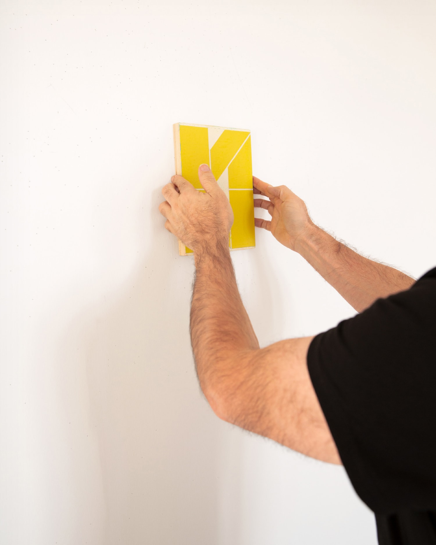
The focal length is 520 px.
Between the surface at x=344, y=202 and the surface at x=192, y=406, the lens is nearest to the surface at x=192, y=406.
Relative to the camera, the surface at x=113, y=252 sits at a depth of 71.9 cm.
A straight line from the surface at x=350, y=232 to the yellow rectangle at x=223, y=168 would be 30.2 cm long.
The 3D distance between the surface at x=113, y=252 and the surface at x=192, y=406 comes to 26.0 cm.
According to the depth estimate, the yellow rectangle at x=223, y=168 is 79.0 cm from the camera.
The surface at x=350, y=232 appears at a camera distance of 96.1 cm.
